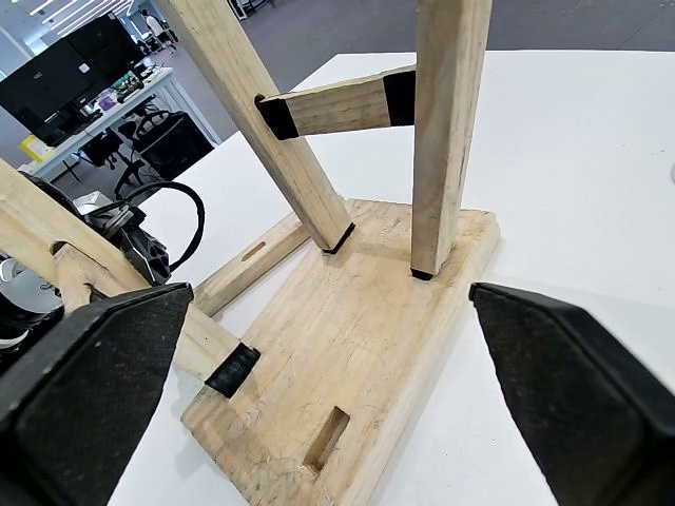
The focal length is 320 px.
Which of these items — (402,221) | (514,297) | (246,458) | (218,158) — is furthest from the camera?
(218,158)

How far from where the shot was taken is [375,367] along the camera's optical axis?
0.188 meters

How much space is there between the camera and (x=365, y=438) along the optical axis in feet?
0.541

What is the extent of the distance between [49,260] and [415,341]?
0.754 ft

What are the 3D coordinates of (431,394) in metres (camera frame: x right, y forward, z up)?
(0.058, 0.187, -0.070)

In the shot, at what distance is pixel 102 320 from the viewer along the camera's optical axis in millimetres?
62

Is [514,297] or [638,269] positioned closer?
[514,297]

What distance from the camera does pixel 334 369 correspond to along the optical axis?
0.200 m

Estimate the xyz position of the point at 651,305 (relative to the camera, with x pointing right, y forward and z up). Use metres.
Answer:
(0.166, 0.166, -0.016)

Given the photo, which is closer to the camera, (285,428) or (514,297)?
(514,297)

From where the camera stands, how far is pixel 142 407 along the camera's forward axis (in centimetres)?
7.4

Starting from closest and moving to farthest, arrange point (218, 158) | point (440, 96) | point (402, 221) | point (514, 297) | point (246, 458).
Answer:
point (514, 297), point (440, 96), point (246, 458), point (402, 221), point (218, 158)

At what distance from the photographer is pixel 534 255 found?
20.9 centimetres

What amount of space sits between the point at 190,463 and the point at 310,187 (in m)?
0.217

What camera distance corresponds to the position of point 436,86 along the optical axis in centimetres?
13.6

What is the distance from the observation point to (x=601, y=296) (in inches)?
7.07

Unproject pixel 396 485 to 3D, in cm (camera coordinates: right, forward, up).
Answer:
(3.3, 16.7, -11.0)

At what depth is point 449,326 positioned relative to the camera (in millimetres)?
200

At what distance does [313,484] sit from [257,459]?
0.040 m

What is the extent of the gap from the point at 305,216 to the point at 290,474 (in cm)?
17.3

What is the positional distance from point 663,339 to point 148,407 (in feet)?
0.724

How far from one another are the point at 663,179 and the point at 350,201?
0.220 metres
